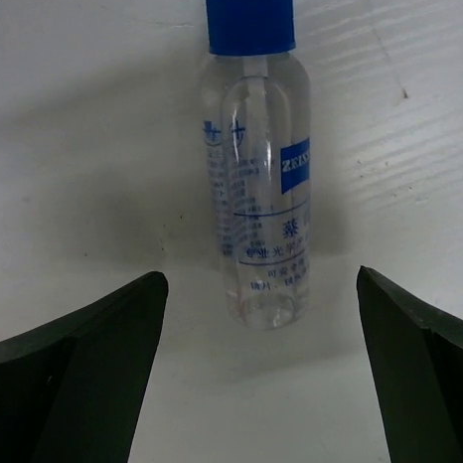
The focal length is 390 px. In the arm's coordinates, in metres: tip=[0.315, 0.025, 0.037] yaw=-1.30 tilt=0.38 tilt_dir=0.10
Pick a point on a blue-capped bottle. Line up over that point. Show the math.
Blue-capped bottle: at (256, 95)
Where the gripper would land: (259, 254)
Offset right in the picture: about 0.000 m
Offset up in the picture: about 0.067 m
Picture right, in the arm's axes = (cos(yaw), sin(yaw)) = (cos(-1.30), sin(-1.30)) = (0.267, -0.964)
Picture up, in the arm's axes = (-sin(yaw), cos(yaw)) = (0.964, 0.267)
Move = offset right * picture right + offset up * picture up = 0.000 * (0.267, -0.964) + 0.067 * (0.964, 0.267) = (0.065, 0.018) m
Goal = tip + move = (0.315, 0.025) + (0.065, 0.018) = (0.380, 0.043) m
Length of the move = sqrt(0.065^2 + 0.018^2) = 0.067 m
Lined up already (within 0.02 m)? 0.067 >= 0.02, so no
